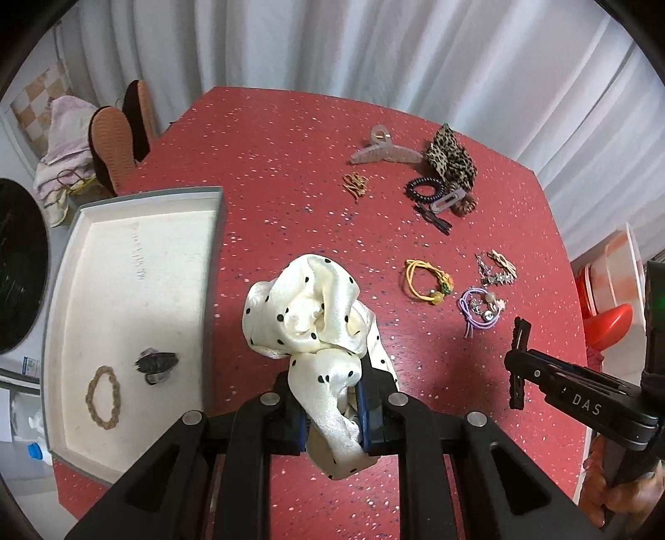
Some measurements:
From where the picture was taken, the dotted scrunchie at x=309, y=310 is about 3.6 in away.
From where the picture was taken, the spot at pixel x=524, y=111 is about 14.3 in away.
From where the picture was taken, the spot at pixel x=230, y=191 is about 10.6 in away.
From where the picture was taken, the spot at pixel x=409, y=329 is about 9.5 in away.
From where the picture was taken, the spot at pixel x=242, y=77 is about 15.6 in away.
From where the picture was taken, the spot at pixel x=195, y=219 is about 9.6 in away.
